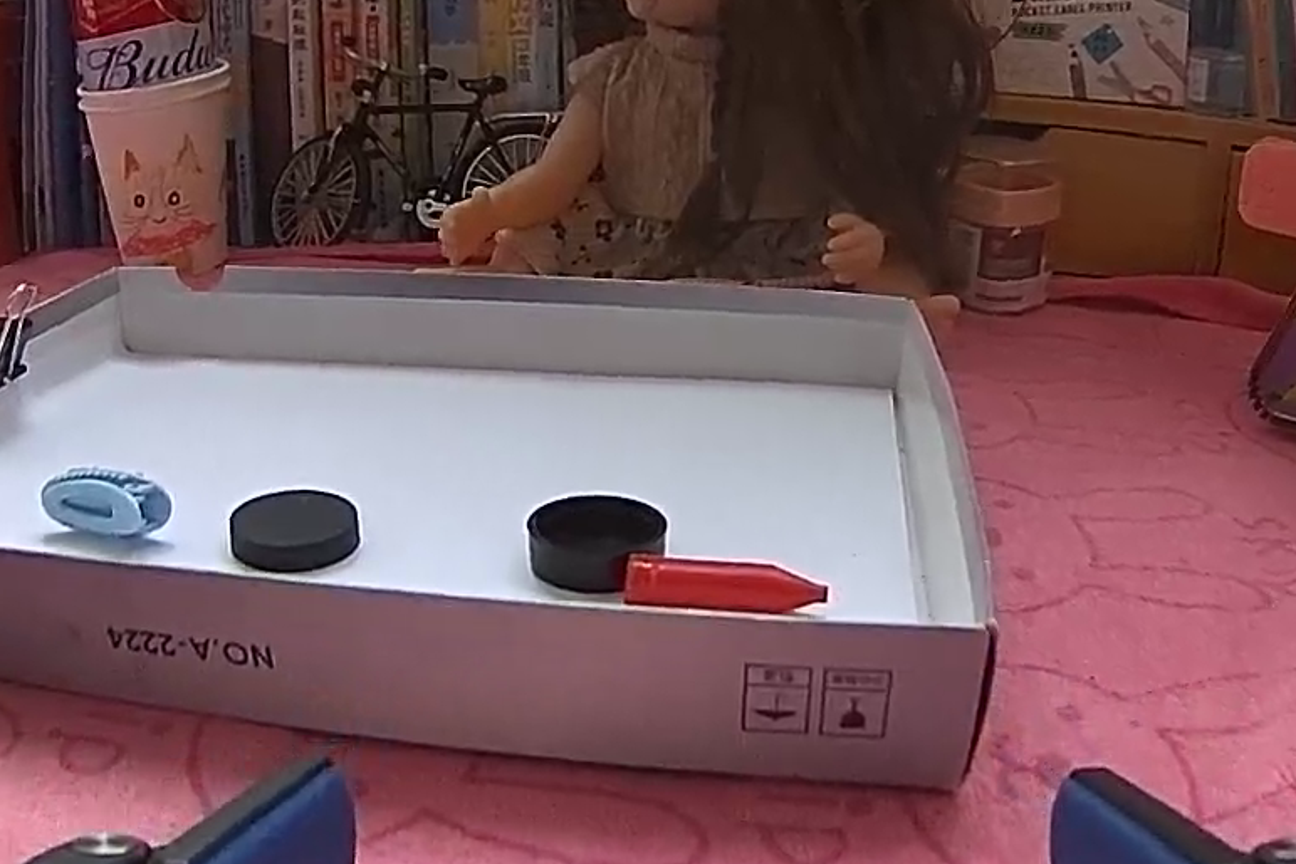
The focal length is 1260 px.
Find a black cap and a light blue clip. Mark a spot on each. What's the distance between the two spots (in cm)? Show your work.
Black cap: at (595, 546), depth ≈ 29.6 cm
Light blue clip: at (103, 507), depth ≈ 29.8 cm
Offset in the image plane ≈ 13.1 cm
Depth offset = 29.8 − 29.6 = 0.2 cm
Total distance = √(offset in the image plane² + depth offset²) = √(13.1² + 0.2²) = 13.1 cm
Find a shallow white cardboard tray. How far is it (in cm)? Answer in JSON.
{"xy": [395, 656], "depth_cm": 22.5}
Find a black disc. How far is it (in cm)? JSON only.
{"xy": [296, 525], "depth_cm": 30.1}
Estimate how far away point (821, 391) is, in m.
0.42
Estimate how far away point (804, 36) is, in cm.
44.2
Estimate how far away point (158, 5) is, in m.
0.51
